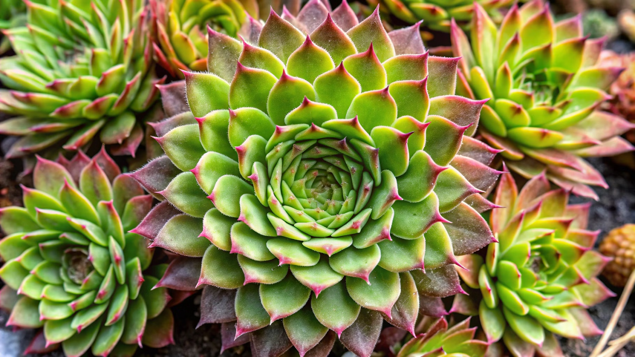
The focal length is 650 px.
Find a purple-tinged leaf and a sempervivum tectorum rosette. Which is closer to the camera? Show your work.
Purple-tinged leaf: pixel (156, 175), depth ≈ 20.2 cm
Sempervivum tectorum rosette: pixel (537, 270), depth ≈ 23.2 cm
Comparison: 20.2 < 23.2
Closer: purple-tinged leaf
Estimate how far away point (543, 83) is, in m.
0.245
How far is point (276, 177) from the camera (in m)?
0.192
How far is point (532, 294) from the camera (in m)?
0.217
